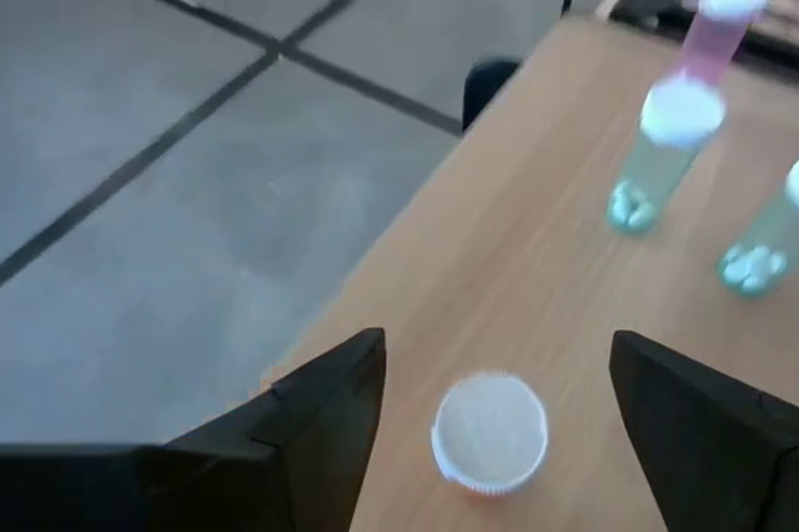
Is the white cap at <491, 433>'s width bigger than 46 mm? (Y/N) N.
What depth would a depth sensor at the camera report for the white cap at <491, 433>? 108 mm.
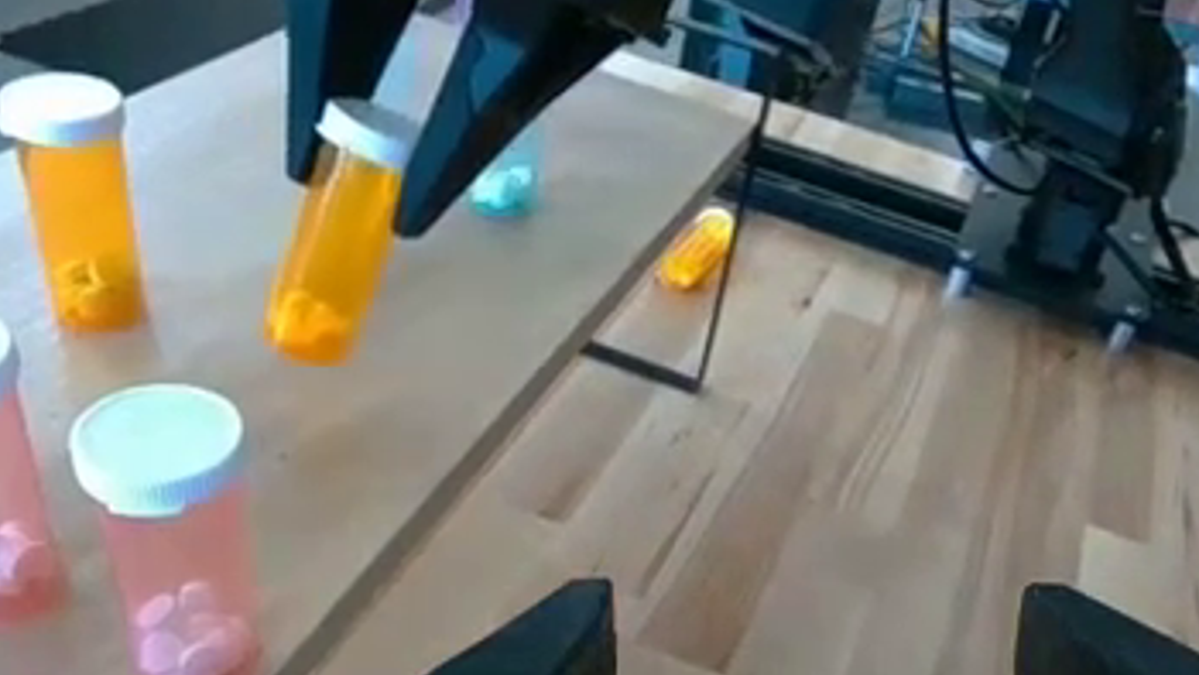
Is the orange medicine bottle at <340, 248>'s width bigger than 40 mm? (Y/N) N.
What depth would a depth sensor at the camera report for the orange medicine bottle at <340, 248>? 275 mm.
